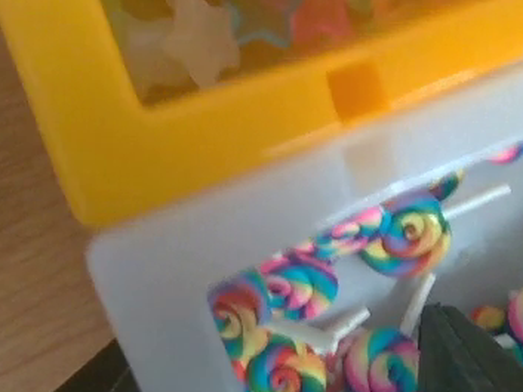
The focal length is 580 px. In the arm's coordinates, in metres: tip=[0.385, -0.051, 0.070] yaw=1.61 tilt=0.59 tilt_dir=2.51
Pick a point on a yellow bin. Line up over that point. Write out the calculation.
Yellow bin: pixel (178, 148)
Where the gripper would land: (239, 286)
Gap right in the image ≈ -0.024 m
Gap up in the image ≈ 0.032 m
Image right, in the arm's axes = (cos(yaw), sin(yaw)) = (cos(1.61), sin(1.61)) = (-0.039, 0.999)
Image up, in the arm's axes = (-sin(yaw), cos(yaw)) = (-0.999, -0.039)
Move = gap right · image right + gap up · image up = -0.024 · (-0.039, 0.999) + 0.032 · (-0.999, -0.039) = (-0.031, -0.025) m
Target = tip + move = (0.385, -0.051) + (-0.031, -0.025) = (0.354, -0.076) m
Length of the move = √((-0.031)² + (-0.025)²) = 0.040 m
Lined up before moving (within 0.02 m)? 0.040 ≥ 0.02, so no
